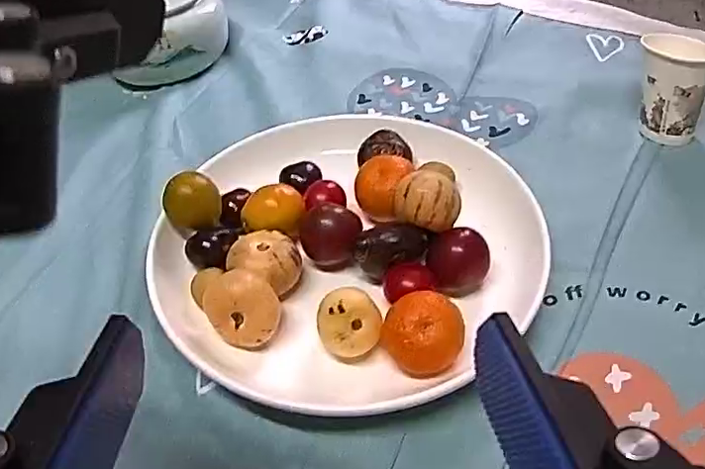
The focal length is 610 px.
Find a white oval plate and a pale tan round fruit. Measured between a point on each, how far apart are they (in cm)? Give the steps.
White oval plate: at (290, 373), depth ≈ 33.6 cm
Pale tan round fruit: at (346, 320), depth ≈ 32.3 cm
Gap in the image plane ≈ 4.7 cm
Depth gap = 33.6 − 32.3 = 1.3 cm
Distance = √(gap in the image plane² + depth gap²) = √(4.7² + 1.3²) = 4.9 cm
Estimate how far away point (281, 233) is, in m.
0.39
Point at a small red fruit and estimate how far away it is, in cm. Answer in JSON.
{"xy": [406, 275], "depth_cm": 35.0}
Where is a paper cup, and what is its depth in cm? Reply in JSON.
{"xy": [675, 83], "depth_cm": 43.3}
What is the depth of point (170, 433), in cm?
31.6
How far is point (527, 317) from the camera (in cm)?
31.8
